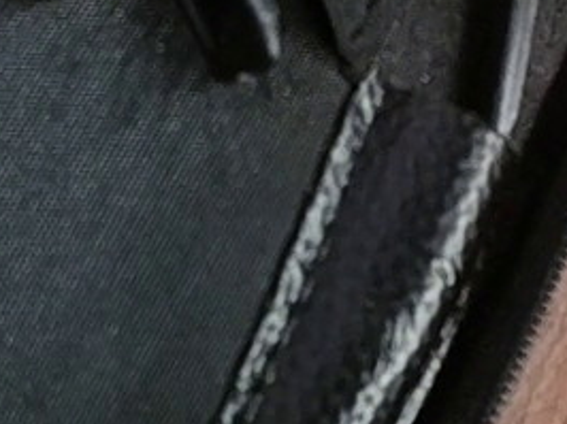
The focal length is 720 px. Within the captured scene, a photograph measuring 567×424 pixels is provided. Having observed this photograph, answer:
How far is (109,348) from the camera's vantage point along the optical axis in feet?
0.254

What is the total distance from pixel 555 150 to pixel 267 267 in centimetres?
4.9

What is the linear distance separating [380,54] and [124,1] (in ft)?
0.109

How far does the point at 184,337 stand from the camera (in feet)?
0.265

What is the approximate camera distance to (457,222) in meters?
0.088

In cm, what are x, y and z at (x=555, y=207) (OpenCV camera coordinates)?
(3.9, -0.1, 9.9)

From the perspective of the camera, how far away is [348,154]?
8.9 cm

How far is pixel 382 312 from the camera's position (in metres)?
0.085

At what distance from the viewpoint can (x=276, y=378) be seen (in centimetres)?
8.4

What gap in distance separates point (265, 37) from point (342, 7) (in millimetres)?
15

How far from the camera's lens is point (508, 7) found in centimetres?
9.6

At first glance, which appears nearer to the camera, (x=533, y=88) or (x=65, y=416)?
(x=65, y=416)

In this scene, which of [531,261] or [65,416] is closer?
[65,416]

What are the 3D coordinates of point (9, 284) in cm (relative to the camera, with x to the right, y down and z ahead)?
(-3.0, 0.7, 7.3)

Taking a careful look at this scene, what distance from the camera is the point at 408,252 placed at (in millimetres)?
86

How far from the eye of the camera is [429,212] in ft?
0.285

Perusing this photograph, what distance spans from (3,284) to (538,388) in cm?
8.3

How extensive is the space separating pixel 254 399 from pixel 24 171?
3.8 cm

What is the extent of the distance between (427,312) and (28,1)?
59 mm

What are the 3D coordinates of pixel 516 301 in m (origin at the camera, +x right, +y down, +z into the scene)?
(0.032, 0.012, 0.095)
